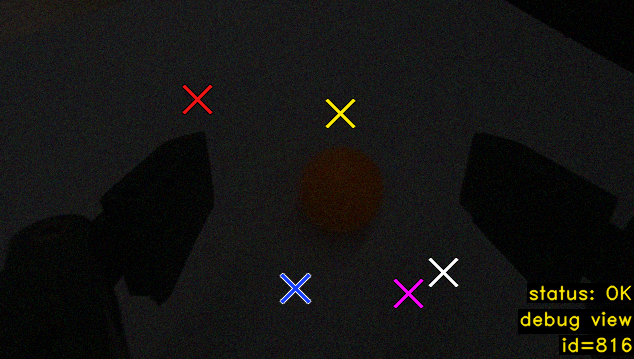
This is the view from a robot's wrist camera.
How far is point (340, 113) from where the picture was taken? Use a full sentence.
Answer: Point (340, 113) sits 20.5 cm from the camera.
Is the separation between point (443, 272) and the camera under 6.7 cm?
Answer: No.
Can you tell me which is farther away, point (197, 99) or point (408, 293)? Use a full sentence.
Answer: Of point (197, 99) and point (408, 293), the one with the larger depth is point (197, 99).
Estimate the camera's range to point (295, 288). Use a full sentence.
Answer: Seen from the camera, point (295, 288) lies at a depth of 14.7 cm.
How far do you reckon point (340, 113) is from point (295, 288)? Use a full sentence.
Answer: The real-world distance between point (340, 113) and point (295, 288) is approximately 11.1 cm.
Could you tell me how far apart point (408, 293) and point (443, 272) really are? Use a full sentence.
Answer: A straight line from point (408, 293) to point (443, 272) would be 2.3 cm long.
